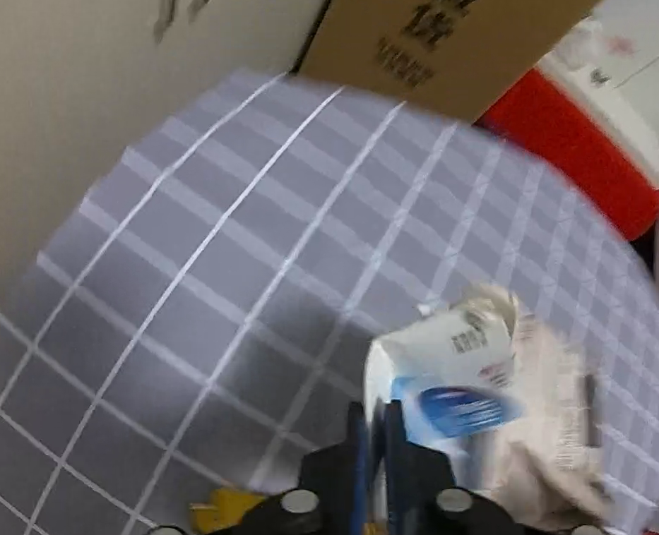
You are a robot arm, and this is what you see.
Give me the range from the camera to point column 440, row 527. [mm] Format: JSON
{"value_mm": 69}

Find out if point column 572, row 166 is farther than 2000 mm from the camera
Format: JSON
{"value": false}

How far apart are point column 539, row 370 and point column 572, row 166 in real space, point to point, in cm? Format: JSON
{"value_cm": 126.2}

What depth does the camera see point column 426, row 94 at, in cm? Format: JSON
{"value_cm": 94.7}

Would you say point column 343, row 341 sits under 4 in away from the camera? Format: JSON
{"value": false}

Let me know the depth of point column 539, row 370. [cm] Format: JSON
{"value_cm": 21.7}

